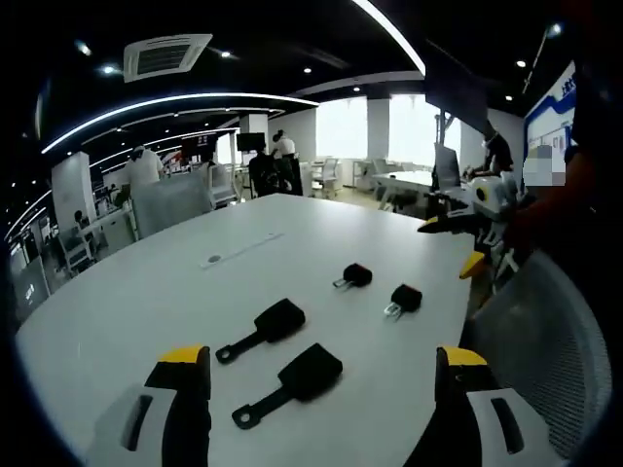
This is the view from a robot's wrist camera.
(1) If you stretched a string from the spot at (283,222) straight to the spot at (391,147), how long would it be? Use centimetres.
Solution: They're about 429.1 centimetres apart.
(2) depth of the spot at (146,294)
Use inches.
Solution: I'd estimate 13.5 inches.
